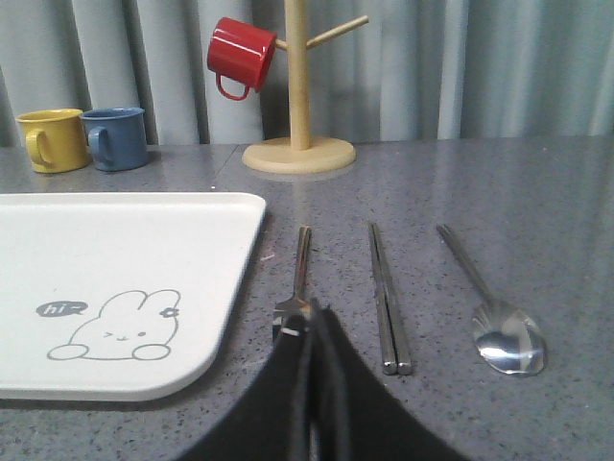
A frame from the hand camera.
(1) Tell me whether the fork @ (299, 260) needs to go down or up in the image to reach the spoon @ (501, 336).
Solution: Down.
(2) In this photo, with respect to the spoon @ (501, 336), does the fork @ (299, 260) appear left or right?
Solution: Left.
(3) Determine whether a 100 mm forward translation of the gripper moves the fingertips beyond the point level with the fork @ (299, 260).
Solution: No.
